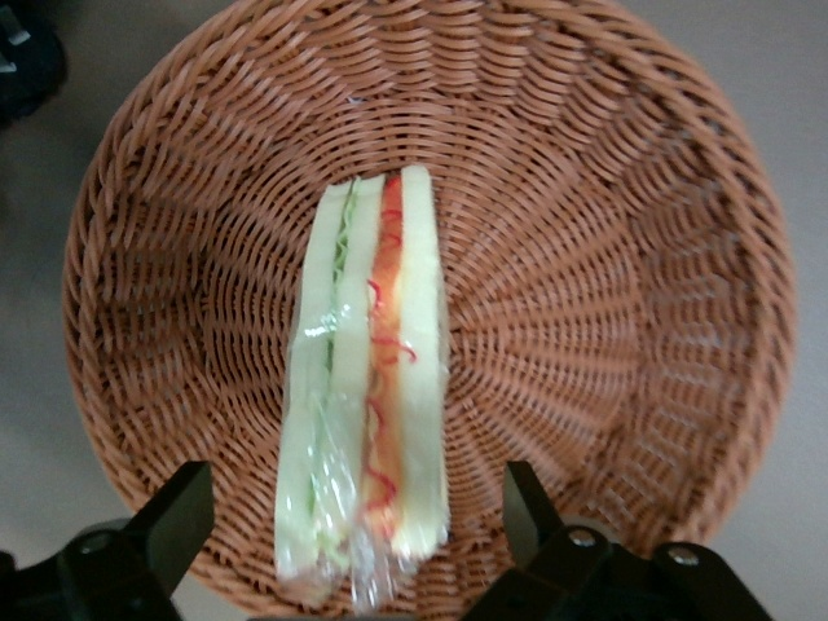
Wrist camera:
Does this frame include the basket? True or false? Answer: True
Where in the image do you see the sandwich, and how far from the camera (in cm)? Answer: column 365, row 387, 15.6 centimeters
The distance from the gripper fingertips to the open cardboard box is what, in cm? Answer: The camera can't see the open cardboard box from here.
